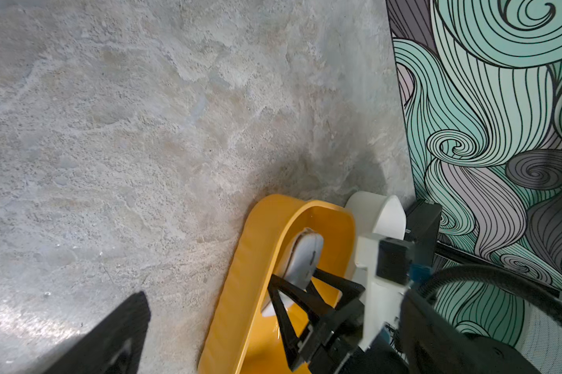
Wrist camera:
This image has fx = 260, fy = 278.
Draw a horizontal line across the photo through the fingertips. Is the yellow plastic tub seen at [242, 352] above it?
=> No.
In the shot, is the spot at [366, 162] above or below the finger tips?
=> Above.
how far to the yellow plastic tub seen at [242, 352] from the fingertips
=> About 19.3 centimetres.
